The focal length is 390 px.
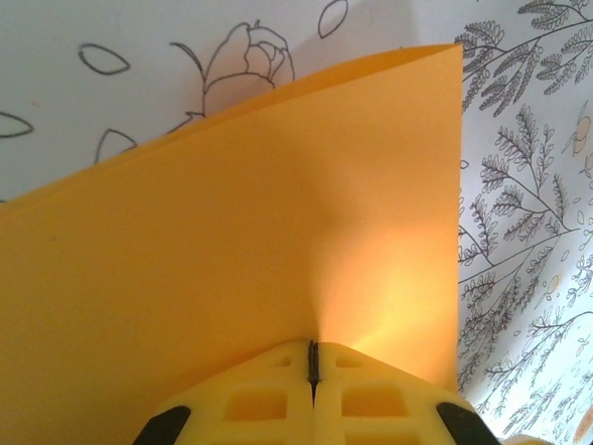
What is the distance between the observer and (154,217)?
6.2 centimetres

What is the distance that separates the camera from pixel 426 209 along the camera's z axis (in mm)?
98

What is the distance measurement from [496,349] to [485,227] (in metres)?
0.07

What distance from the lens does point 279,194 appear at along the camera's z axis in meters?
0.07

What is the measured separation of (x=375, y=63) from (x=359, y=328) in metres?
0.06

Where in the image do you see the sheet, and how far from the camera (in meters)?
[283, 207], 0.074 meters

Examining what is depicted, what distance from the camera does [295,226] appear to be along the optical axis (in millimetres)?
77

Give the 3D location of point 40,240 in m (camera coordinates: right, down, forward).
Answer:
(-0.036, 0.002, 0.055)

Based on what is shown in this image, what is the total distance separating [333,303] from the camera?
0.300ft

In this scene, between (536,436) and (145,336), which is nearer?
(145,336)

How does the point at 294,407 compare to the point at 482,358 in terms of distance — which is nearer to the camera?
the point at 294,407

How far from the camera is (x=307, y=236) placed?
79mm

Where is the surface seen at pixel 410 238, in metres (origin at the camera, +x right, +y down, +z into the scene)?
(0.029, 0.004, 0.098)

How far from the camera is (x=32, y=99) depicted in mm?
51

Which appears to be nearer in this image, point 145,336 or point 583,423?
point 145,336

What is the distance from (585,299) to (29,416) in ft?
0.79

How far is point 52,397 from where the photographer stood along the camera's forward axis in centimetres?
6.4
